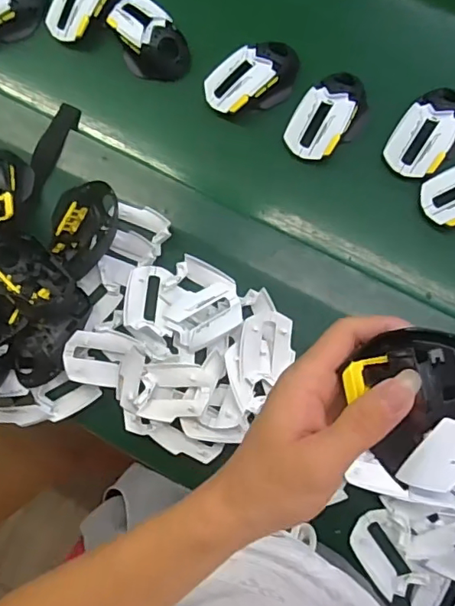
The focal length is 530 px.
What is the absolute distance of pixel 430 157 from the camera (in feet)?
1.905

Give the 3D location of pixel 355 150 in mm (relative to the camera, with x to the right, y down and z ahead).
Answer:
(149, -178, 613)

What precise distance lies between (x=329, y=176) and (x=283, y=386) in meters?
0.394

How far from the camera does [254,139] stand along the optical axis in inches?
24.37

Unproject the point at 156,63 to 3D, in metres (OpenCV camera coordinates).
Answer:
(-0.085, -0.288, 0.624)

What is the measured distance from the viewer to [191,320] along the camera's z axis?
1.902 feet

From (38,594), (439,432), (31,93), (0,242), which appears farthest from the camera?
(31,93)

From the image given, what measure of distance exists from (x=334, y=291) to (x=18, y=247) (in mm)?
360

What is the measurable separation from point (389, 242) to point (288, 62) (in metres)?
0.241

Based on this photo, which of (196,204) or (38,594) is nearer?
(38,594)

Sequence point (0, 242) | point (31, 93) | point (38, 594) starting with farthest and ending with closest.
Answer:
point (31, 93) > point (0, 242) > point (38, 594)

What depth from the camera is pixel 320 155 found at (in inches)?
23.56

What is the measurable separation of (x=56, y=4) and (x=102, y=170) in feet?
0.710

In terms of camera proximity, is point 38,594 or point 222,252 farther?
point 222,252

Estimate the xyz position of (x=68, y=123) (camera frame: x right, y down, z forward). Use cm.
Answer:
(-19.5, -22.0, 63.6)

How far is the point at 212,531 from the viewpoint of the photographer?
0.273 metres

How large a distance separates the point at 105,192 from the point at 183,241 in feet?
0.333

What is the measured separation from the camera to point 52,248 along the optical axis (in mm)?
603

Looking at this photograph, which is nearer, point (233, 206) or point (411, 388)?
point (411, 388)

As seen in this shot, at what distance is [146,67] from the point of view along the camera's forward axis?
628 mm

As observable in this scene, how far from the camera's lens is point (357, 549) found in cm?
54.6

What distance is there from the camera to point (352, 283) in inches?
22.64

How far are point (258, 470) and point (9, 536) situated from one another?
4.092ft
